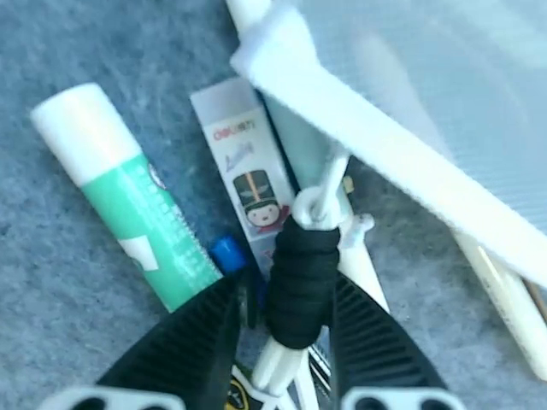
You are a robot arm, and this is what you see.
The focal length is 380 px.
**Tell me the distance from the camera to pixel <108, 285>.
A) 12.9 centimetres
B) 18.1 centimetres**
A)

**Tell me the distance from the camera to pixel <215, 86>.
A) 9.4 centimetres
B) 6.2 centimetres**
A)

**Tell me the distance from the camera to pixel <18, 209>.
A) 25.3 centimetres
B) 12.1 centimetres**
B)

**Tell me the distance from the camera to the blue cap at <228, 254>.
A) 33.4 centimetres
B) 23.5 centimetres
C) 16.6 centimetres
D) 11.7 centimetres**
D)

